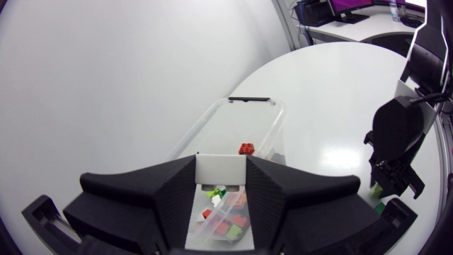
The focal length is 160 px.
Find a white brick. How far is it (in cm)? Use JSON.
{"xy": [221, 171], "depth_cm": 9.2}
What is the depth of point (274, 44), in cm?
108.2
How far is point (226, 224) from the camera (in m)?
0.214
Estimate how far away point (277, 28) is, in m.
1.101
